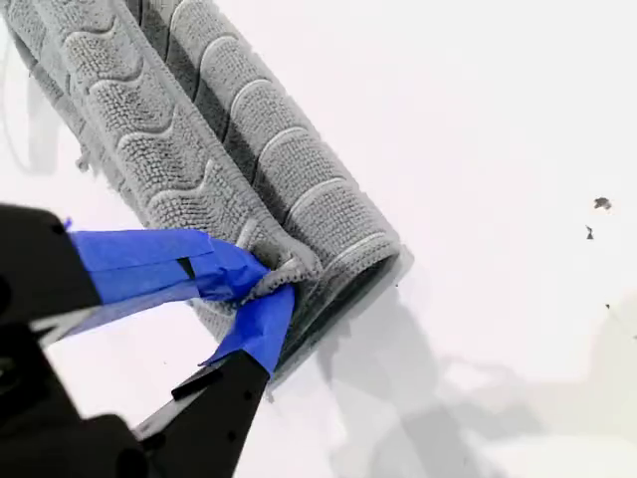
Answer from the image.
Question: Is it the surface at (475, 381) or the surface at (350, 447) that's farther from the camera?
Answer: My answer is the surface at (350, 447).

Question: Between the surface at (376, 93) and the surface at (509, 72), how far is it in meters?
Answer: Best guess: 0.044 metres.

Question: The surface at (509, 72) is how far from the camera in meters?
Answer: 0.136 metres from the camera.

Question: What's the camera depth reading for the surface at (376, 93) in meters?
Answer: About 0.160 metres.

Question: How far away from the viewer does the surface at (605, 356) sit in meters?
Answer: Close to 0.136 metres.

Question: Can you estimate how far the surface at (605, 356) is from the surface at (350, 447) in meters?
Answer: About 0.104 metres, straight-line.

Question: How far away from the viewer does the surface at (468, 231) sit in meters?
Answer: Roughly 0.152 metres.

